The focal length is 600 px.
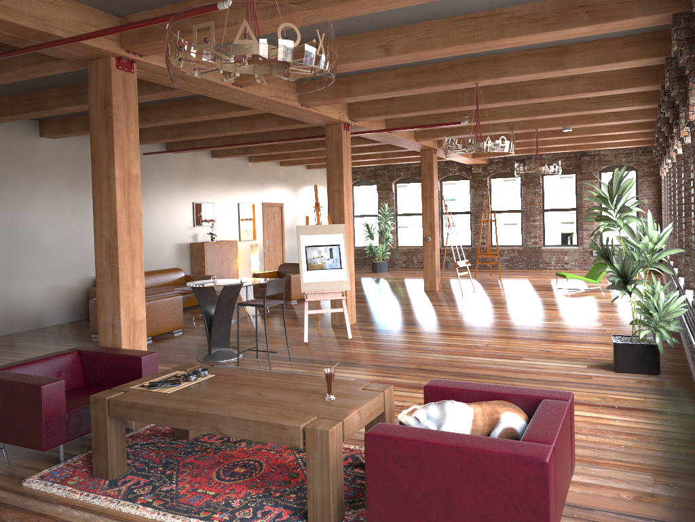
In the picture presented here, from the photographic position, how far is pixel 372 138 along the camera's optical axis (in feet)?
35.9

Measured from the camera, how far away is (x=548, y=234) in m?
16.8

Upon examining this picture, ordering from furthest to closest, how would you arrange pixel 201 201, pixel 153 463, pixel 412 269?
pixel 412 269
pixel 201 201
pixel 153 463

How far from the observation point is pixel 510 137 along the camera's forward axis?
6.56m

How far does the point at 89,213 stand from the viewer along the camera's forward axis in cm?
1076

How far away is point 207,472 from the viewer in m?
3.91

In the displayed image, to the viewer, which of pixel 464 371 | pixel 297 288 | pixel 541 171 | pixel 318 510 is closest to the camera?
pixel 318 510

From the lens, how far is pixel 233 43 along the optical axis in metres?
2.48

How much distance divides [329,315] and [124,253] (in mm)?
5397

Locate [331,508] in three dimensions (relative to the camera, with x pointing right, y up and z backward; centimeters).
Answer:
(-8, -142, -312)

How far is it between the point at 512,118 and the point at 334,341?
14.6 ft

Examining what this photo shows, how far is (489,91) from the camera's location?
8.09 meters

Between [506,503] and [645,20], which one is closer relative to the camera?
[506,503]

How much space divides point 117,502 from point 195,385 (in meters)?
0.83

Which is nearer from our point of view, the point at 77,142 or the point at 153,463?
the point at 153,463

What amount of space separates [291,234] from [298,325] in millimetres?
7721

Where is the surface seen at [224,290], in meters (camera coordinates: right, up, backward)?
(-1.44, -0.67, -7.05)

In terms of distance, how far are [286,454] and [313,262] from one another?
169 inches

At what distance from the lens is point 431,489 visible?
278 cm

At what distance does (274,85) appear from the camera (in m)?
3.27

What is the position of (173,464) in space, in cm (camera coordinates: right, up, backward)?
(-118, -156, -406)

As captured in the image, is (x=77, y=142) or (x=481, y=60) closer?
(x=481, y=60)

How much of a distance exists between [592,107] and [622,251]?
3240 mm
